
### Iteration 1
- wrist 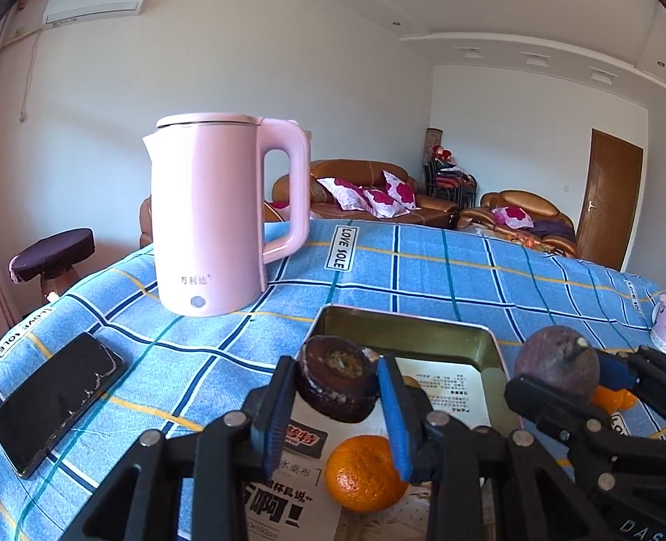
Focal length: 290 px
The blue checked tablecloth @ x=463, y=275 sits 38.2 centimeters from the camera.
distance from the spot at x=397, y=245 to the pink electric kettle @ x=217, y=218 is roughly 26.3 centimeters
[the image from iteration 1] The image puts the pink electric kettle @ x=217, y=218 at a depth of 27.4 centimeters.

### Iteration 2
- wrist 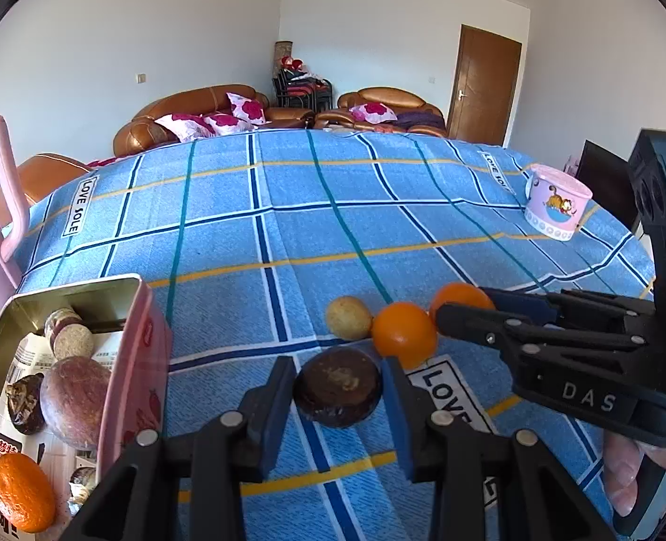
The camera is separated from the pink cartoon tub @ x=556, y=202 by 29.4 centimeters.
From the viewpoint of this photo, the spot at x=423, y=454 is 6.4 centimeters away.
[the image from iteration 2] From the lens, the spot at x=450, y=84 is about 315.7 centimeters away.
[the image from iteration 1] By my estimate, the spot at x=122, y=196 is 160.2 centimeters from the camera.

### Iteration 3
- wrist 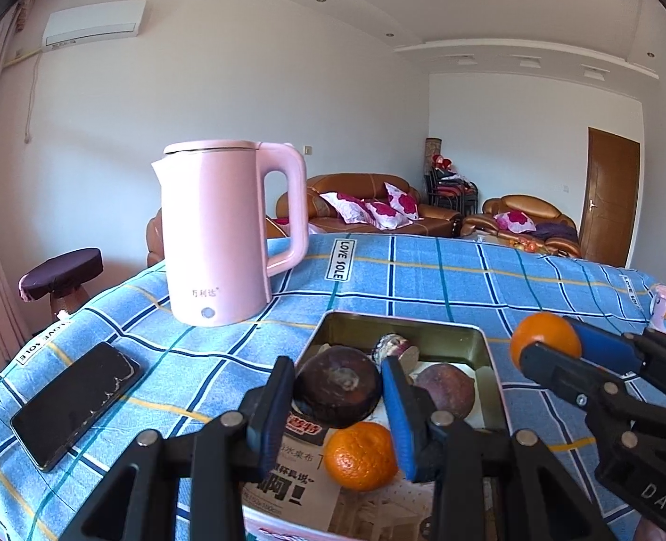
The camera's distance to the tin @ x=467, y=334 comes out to 24.2 centimeters.
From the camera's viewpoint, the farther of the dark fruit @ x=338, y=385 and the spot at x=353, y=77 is the spot at x=353, y=77.
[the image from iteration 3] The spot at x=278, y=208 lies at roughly 255.3 centimeters from the camera.
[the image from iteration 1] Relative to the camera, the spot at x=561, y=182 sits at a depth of 295.2 centimeters.
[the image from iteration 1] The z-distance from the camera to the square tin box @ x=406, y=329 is 24.1 centimeters.
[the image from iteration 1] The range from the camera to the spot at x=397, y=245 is 42.7 centimeters.
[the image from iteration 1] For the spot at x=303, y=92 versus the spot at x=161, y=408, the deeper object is the spot at x=303, y=92.
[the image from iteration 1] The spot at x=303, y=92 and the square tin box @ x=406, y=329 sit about 283.9 centimeters from each other.
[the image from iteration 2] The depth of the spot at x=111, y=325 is 15.8 centimeters.
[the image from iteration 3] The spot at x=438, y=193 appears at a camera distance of 379.7 centimeters.
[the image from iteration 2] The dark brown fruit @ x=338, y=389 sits 10.6 centimeters from the camera.
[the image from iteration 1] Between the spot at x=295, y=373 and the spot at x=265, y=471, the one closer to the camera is the spot at x=265, y=471.
